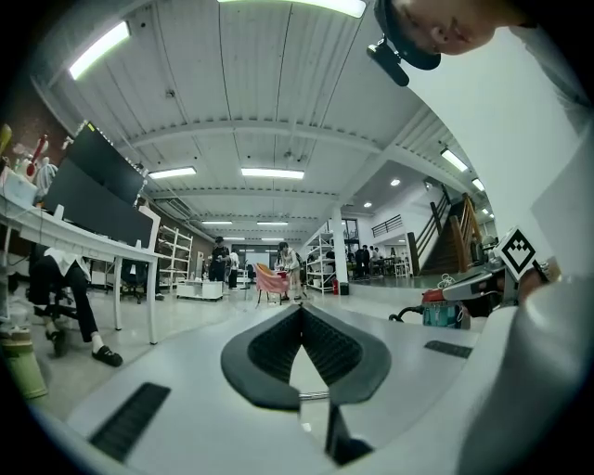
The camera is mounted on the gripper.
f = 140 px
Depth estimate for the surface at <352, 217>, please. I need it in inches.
220 inches
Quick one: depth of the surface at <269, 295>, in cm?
369 centimeters
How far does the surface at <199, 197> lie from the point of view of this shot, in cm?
385 centimeters
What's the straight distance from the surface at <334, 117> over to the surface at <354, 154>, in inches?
39 inches
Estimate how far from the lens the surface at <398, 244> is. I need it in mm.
5299 millimeters
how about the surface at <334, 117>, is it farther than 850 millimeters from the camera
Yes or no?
yes
